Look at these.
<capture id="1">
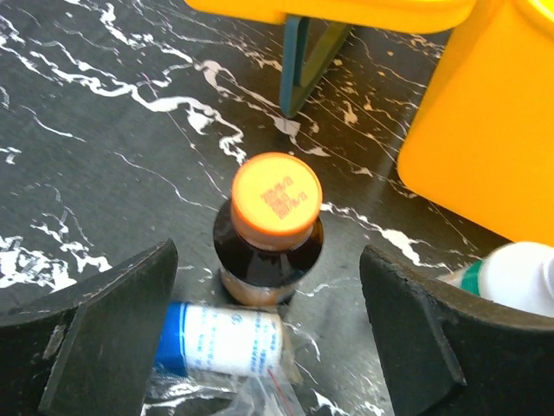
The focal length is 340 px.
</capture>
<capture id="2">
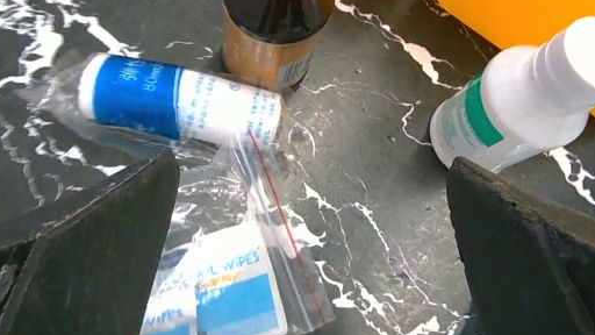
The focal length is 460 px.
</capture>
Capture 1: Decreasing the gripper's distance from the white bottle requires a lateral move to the right.
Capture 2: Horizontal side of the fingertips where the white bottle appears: right
